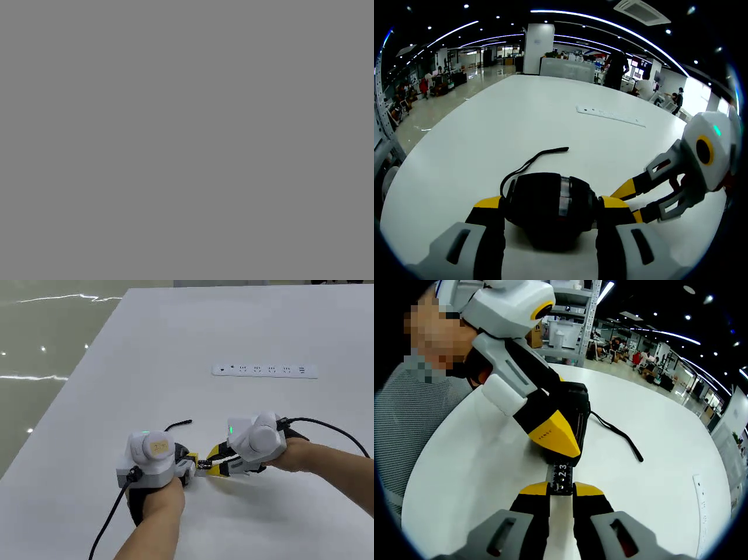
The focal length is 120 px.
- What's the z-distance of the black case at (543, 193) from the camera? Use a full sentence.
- As far as I can tell, the black case at (543, 193) is 3.5 in from the camera.
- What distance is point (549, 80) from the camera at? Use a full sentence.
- The estimated depth of point (549, 80) from the camera is 29.4 in.
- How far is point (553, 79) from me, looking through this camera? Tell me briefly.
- The depth of point (553, 79) is 32.2 in.
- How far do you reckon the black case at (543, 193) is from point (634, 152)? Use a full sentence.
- The real-world distance between the black case at (543, 193) and point (634, 152) is approximately 11.1 in.
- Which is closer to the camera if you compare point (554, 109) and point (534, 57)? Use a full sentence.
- In the comparison between point (554, 109) and point (534, 57), the closer to the camera is point (554, 109).
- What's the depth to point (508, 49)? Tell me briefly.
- The image puts point (508, 49) at a depth of 178.6 in.
